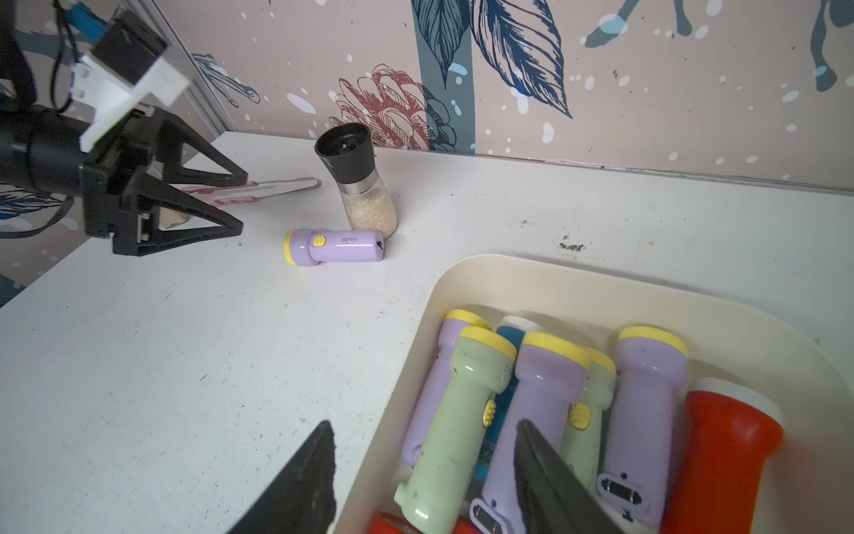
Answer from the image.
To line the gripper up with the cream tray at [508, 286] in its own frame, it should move 7.7 cm to the right and 5.5 cm down.
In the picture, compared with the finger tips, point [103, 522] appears lower.
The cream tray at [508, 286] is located 20.4 cm from the end effector's fingertips.
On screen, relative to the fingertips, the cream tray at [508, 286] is higher.
